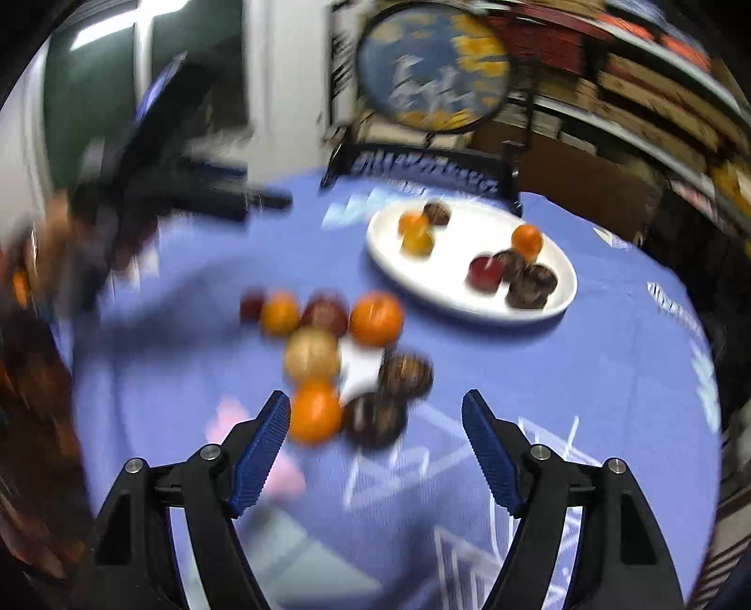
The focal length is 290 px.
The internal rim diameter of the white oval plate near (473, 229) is 23.7 centimetres.
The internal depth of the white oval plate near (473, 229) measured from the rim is 3.0 centimetres.
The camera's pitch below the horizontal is 42°.
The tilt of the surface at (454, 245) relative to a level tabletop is 1°.
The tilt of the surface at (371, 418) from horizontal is 20°.
